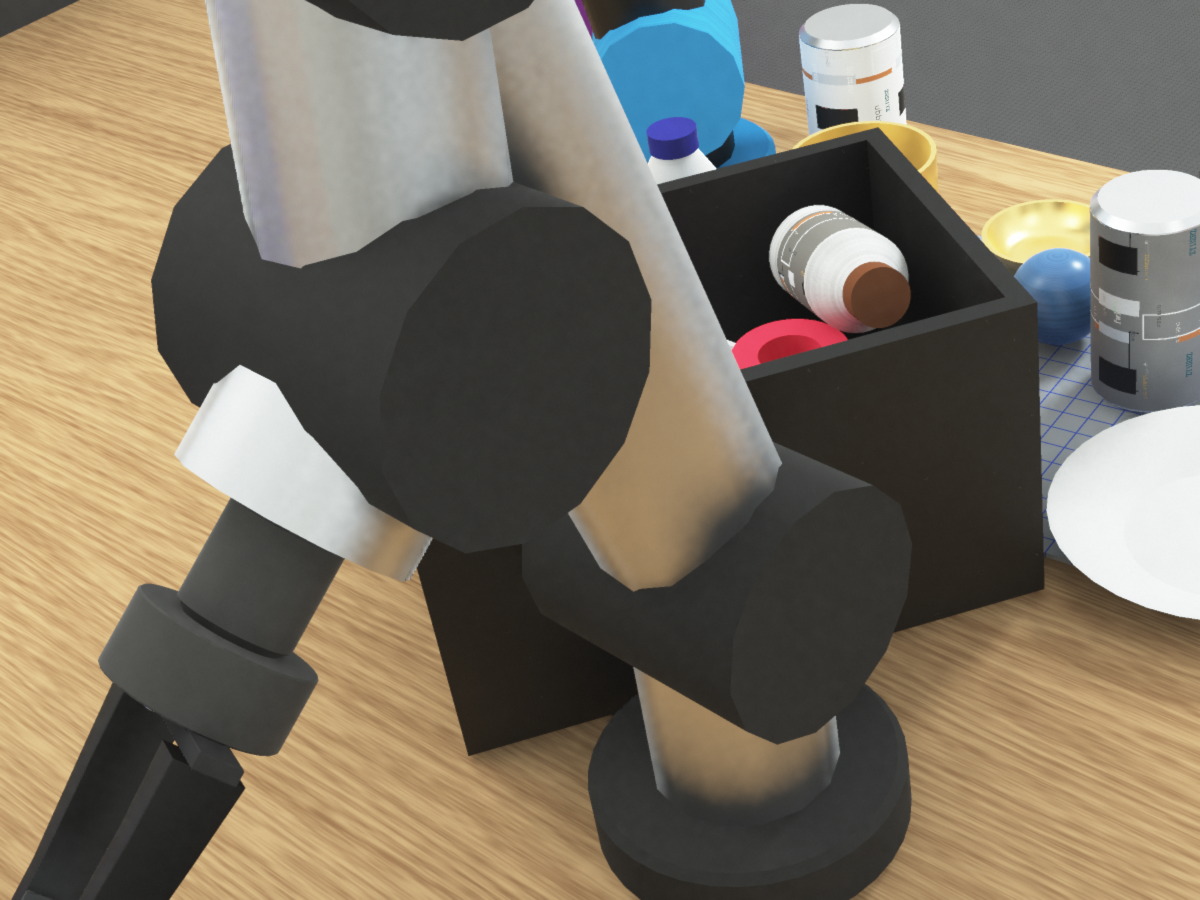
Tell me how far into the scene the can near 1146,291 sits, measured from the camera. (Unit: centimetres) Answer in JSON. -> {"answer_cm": 100.6}
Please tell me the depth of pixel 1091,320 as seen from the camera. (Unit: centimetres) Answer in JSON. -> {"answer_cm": 105.4}
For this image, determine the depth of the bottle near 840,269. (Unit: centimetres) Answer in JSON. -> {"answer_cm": 91.8}
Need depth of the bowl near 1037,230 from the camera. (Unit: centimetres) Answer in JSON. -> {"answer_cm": 122.2}
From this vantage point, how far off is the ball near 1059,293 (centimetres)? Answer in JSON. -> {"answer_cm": 108.7}
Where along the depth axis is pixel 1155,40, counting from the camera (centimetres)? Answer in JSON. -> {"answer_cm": 292.7}
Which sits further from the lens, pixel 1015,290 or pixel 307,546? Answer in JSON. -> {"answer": "pixel 1015,290"}
